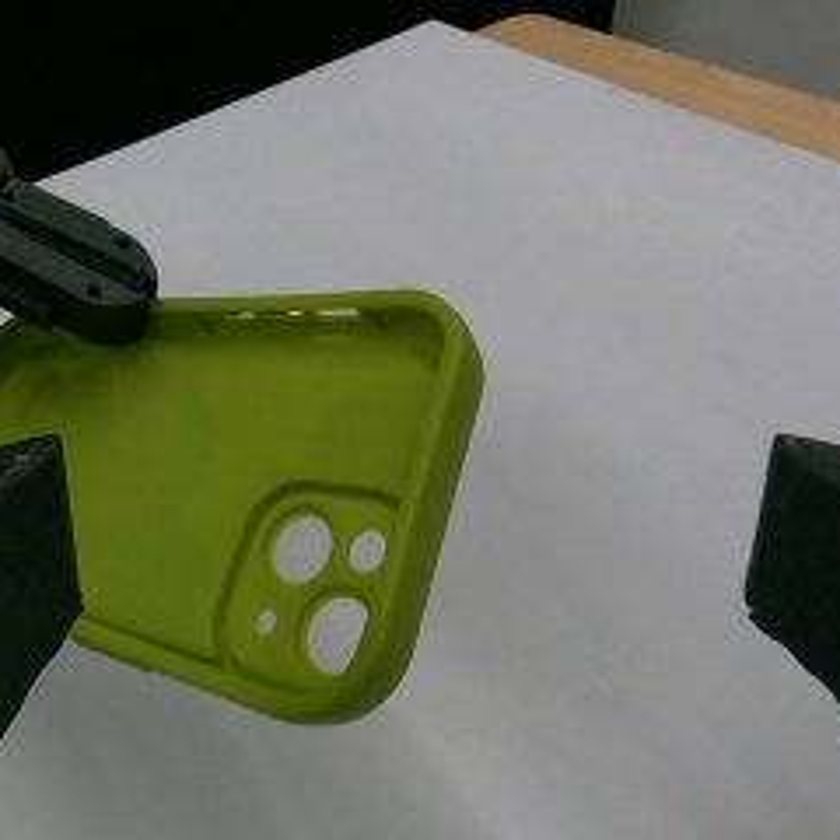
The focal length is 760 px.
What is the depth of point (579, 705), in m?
0.221
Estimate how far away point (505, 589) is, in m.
0.251
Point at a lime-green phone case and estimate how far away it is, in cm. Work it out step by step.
Pixel: (260, 428)
Edge pixels: (125, 658), (245, 300)
Size in the image = sqrt((245 - 125)^2 + (658 - 300)^2) = 378 px
True size: about 7.5 cm
Depth = focal length * true size / size in the image = 760 * 7.5 / 378 = 15.1 cm
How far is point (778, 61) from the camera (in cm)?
138.7
